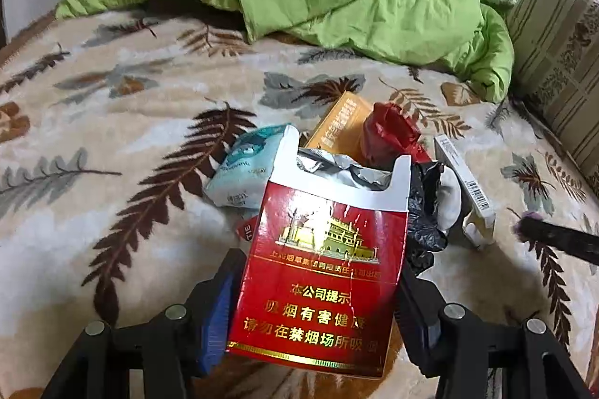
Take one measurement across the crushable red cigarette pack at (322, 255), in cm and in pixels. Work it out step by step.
Real span ≈ 5.2 cm
Opposite edges: (251, 241), (400, 272)
Span in the image = √((400 − 251)² + (272 − 241)²) = 152 px
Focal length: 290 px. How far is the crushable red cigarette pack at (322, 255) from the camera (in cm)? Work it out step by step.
Depth = focal length × real span ÷ span in the image = 290 × 5.2 ÷ 152 = 9.9 cm
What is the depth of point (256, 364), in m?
0.131
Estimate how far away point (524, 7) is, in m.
0.529
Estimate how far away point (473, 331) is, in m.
0.063
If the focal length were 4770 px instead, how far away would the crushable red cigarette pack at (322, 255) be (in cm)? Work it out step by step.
Depth = focal length × real span ÷ span in the image = 4770 × 5.2 ÷ 152 = 163.2 cm
